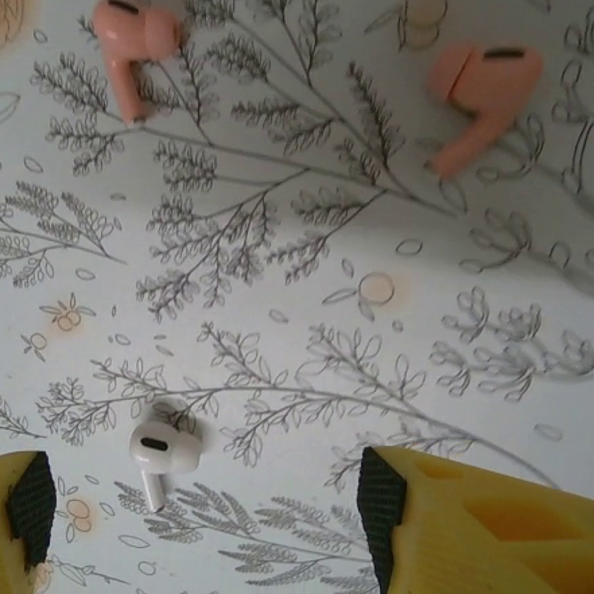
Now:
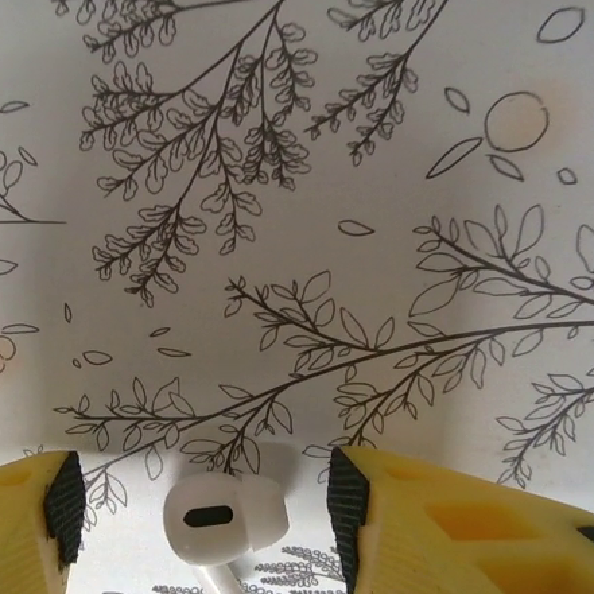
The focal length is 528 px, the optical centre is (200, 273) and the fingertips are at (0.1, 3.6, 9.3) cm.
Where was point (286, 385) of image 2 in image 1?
[220, 389]
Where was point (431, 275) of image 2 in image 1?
[313, 355]
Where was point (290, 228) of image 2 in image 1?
[244, 305]
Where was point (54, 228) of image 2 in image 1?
[120, 264]
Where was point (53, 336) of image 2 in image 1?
[102, 320]
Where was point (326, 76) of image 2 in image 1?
[282, 234]
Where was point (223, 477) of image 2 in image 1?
[170, 428]
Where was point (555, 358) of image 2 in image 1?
[372, 424]
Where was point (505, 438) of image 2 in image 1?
[334, 460]
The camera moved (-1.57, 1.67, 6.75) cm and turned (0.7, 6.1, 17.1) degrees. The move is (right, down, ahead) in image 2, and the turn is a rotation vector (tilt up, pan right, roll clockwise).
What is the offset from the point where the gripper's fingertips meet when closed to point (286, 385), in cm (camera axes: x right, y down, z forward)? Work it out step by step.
Match in image 1: (220, 389)
Lens distortion: small
Corrected for the turn = (220, 389) rotated by (-0.7, -6.1, -17.1) degrees = (199, 393)
Shift in x = 199 - 286 = -87 px
Pixels from centre = 199 - 200 = -1 px
Depth = (focal length × move right - pixels from centre × move ahead) / shift = (528 × (-1.57) - (-1) × 6.75) / (-87) = (-828.96 - (-6.75)) / (-87) = -822.21 / (-87) = 9.5 cm
Right of the camera = (x - centre x) × depth / focal length = (286 - 200) × 9.5 / 528 = 1.5 cm
Down from the camera = (y - centre y) × depth / focal length = (385 - 273) × 9.5 / 528 = 2.0 cm
Offset = (right, down, depth) - fingertips = (1.5, 2.0, 9.5) - (0.1, 3.6, 9.3) = (1.4, -1.6, 0.2) cm
Would the fingertips close on that exact spot? maybe
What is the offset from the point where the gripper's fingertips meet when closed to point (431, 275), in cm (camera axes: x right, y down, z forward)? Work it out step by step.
Match in image 1: (313, 355)
Lens distortion: small
Corrected for the turn = (313, 355) rotated by (-0.7, -6.1, -17.1) degrees = (276, 332)
Shift in x = 276 - 431 = -155 px
Pixels from centre = 276 - 200 = 76 px
Depth = (focal length × move right - pixels from centre × move ahead) / shift = (528 × (-1.57) - 76 × 6.75) / (-155) = (-828.96 - 513) / (-155) = -1341.96 / (-155) = 8.7 cm
Right of the camera = (x - centre x) × depth / focal length = (431 - 200) × 8.7 / 528 = 3.8 cm
Down from the camera = (y - centre y) × depth / focal length = (275 - 273) × 8.7 / 528 = 0.0 cm
Offset = (right, down, depth) - fingertips = (3.8, 0.0, 8.7) - (0.1, 3.6, 9.3) = (3.7, -3.6, -0.6) cm
Would the fingertips close on that exact spot? no
